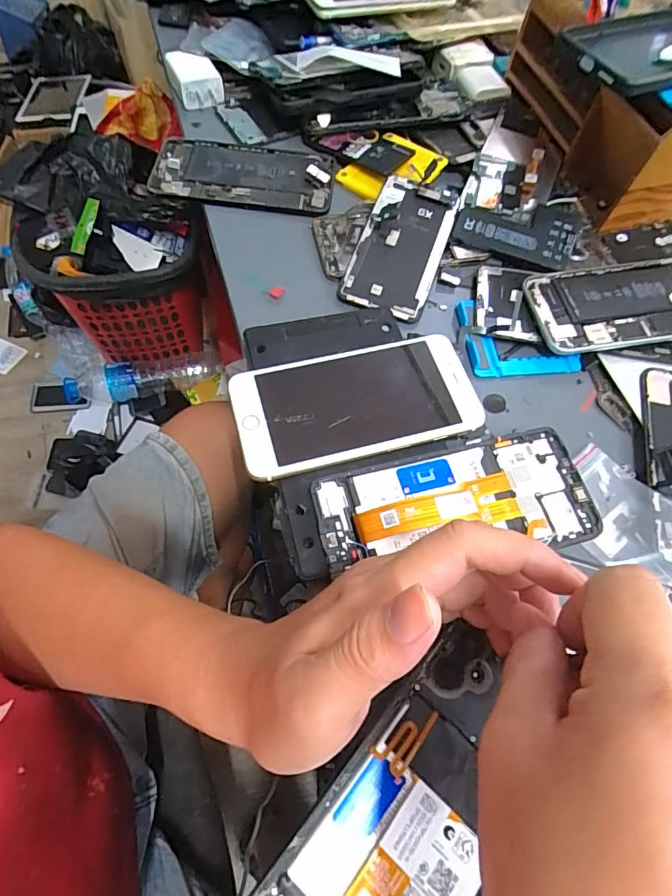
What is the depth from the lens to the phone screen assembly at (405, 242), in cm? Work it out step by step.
Edge pixels: (422, 186), (378, 308)
Physical size across the line of sight ≈ 10.4 cm
Size in the image = √((422 − 378)² + (308 − 186)²) = 130 px
Focal length ≈ 470 px
Depth = focal length × physical size / size in the image = 470 × 10.4 / 130 = 37.6 cm
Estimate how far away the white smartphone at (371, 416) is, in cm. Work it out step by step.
Edge pixels: (237, 433), (468, 377)
Physical size across the line of sight ≈ 15.4 cm
Size in the image = √((468 − 237)² + (433 − 377)²) = 238 px
Depth = focal length × physical size / size in the image = 470 × 15.4 / 238 = 30.4 cm
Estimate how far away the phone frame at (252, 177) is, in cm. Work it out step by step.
Edge pixels: (152, 166), (333, 186)
Physical size across the line of sight ≈ 16.1 cm
Size in the image = √((333 − 152)² + (186 − 166)²) = 182 px
Depth = focal length × physical size / size in the image = 470 × 16.1 / 182 = 41.6 cm
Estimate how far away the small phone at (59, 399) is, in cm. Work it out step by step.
Edge pixels: (29, 405), (85, 400)
Physical size across the line of sight ≈ 13.3 cm
Size in the image = √((85 − 29)² + (405 − 400)²) = 56 px
Depth = focal length × physical size / size in the image = 470 × 13.3 / 56 = 111.6 cm
